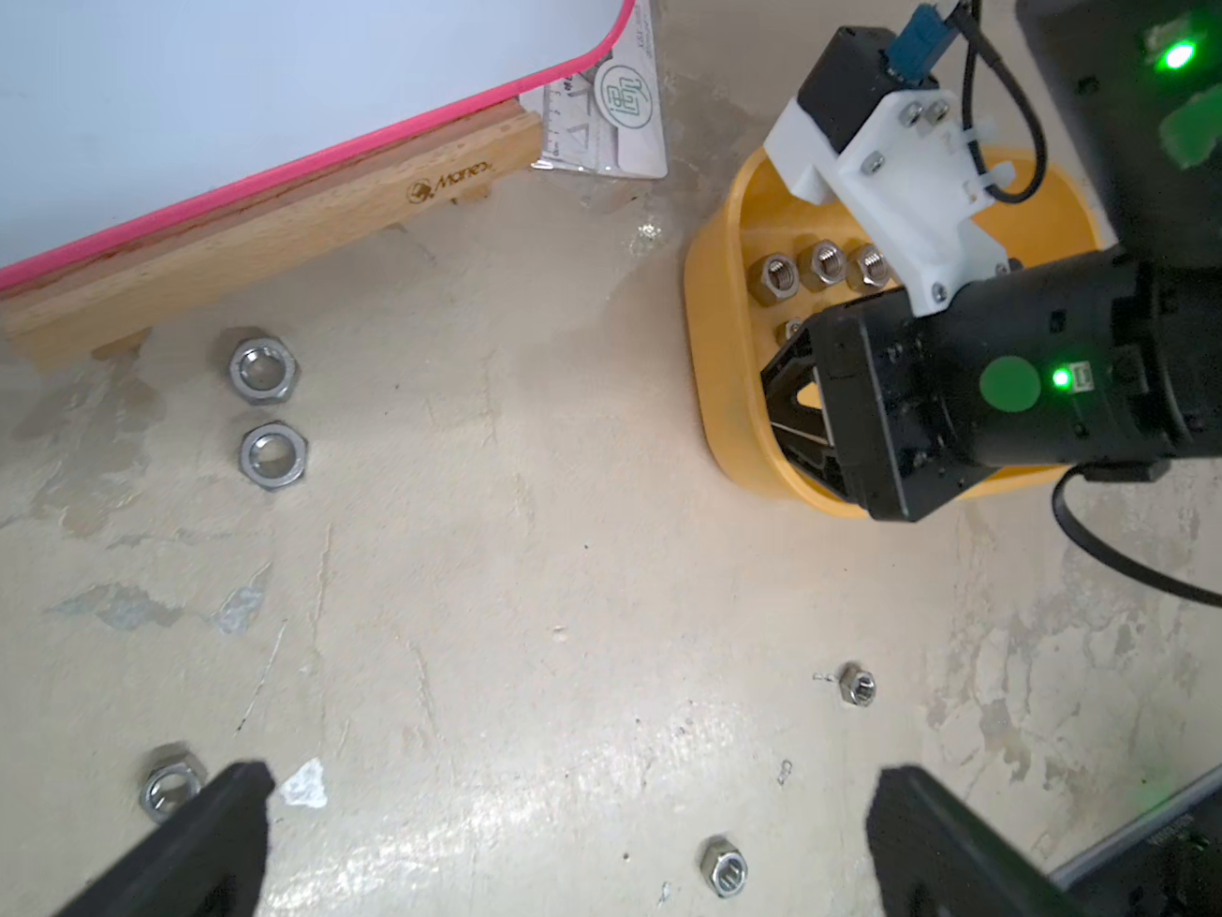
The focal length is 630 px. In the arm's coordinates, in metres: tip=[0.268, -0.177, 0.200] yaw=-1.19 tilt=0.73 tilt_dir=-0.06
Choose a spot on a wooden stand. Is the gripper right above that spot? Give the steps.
Wooden stand: pixel (88, 308)
Spot straight below the gripper: (429, 646)
Offset right in the picture ≈ -0.110 m
Offset up in the picture ≈ 0.103 m
Picture right, in the arm's axes = (cos(yaw), sin(yaw)) = (cos(-1.19), sin(-1.19)) = (0.372, -0.928)
Picture up, in the arm's axes = (-sin(yaw), cos(yaw)) = (0.928, 0.372)
Move = offset right × picture right + offset up × picture up = -0.110 × (0.372, -0.928) + 0.103 × (0.928, 0.372) = (0.055, 0.140) m
Target = tip + move = (0.268, -0.177) + (0.055, 0.140) = (0.323, -0.037) m
Distance to move = √(0.055² + 0.140²) = 0.150 m
Lined up (within 0.02 m)? 0.150 ≥ 0.02, so no
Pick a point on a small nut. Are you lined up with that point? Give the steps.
Small nut: pixel (774, 273)
Spot straight below the gripper: (429, 646)
Offset right in the picture ≈ 0.174 m
Offset up in the picture ≈ 0.173 m
Picture right, in the arm's axes = (cos(yaw), sin(yaw)) = (cos(-1.19), sin(-1.19)) = (0.372, -0.928)
Picture up, in the arm's axes = (-sin(yaw), cos(yaw)) = (0.928, 0.372)
Move = offset right × picture right + offset up × picture up = 0.174 × (0.372, -0.928) + 0.173 × (0.928, 0.372) = (0.225, -0.097) m
Target = tip + move = (0.268, -0.177) + (0.225, -0.097) = (0.493, -0.274) m
Distance to move = √(0.225² + (-0.097)²) = 0.245 m
Lined up (within 0.02 m)? 0.245 ≥ 0.02, so no
